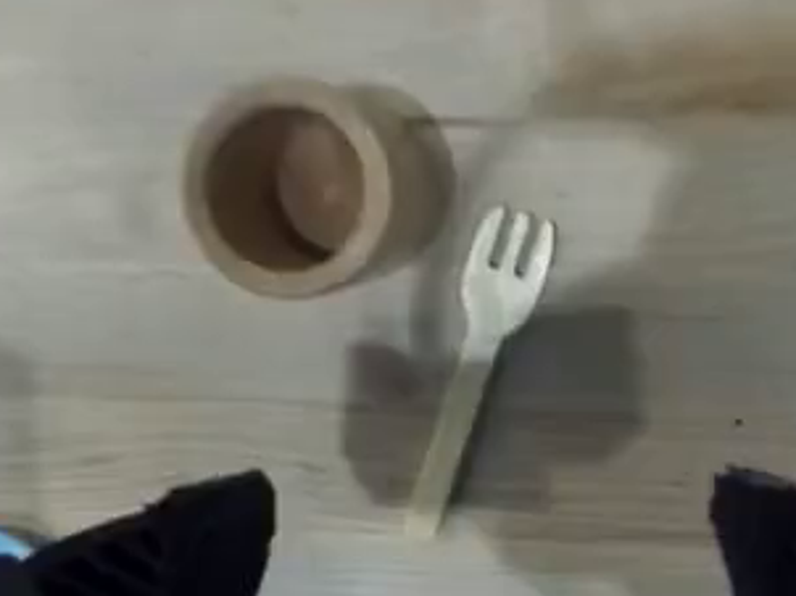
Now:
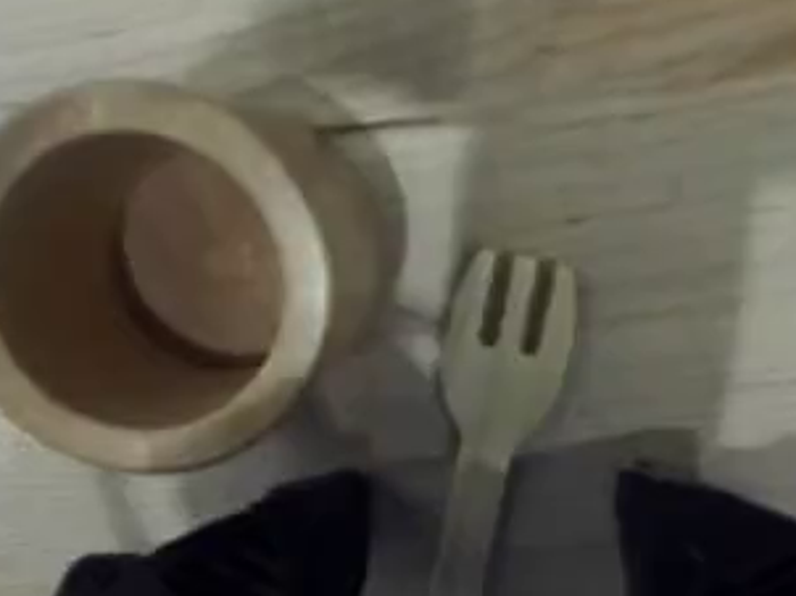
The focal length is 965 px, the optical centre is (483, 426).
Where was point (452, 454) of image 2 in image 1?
[464, 339]
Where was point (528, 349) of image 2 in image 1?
[518, 273]
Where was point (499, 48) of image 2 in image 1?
[525, 80]
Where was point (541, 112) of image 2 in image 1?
[547, 123]
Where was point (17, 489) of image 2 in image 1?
[186, 326]
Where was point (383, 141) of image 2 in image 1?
[445, 131]
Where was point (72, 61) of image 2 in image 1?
[262, 60]
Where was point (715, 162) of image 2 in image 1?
[655, 167]
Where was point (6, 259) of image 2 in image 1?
[218, 167]
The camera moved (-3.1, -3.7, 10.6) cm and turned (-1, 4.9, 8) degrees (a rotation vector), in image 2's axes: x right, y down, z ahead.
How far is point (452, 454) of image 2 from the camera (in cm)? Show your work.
In image 1: (464, 339)
Lens distortion: small
With the camera's turn undone = (464, 339) rotated by (1, -4.9, -8) degrees = (368, 331)
Parallax in y = 331 − 454 = -123 px
Pixels from centre = 331 − 426 = -95 px
Depth = (focal length × move down − pixels from centre × move ahead) / parallax = (965 × (-3.7) − (-95) × 10.6) / (-123) = (-3570.5 − (-1007)) / (-123) = -2563.5 / (-123) = 20.8 cm
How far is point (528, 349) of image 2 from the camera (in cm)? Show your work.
In image 1: (518, 273)
Lens distortion: small
With the camera's turn undone = (518, 273) rotated by (1, -4.9, -8) degrees = (413, 258)
Parallax in x = 413 − 528 = -115 px
Pixels from centre = 413 − 483 = -70 px
Depth = (focal length × move right − pixels from centre × move ahead) / parallax = (965 × (-3.1) − (-70) × 10.6) / (-115) = (-2991.5 − (-742)) / (-115) = -2249.5 / (-115) = 19.6 cm
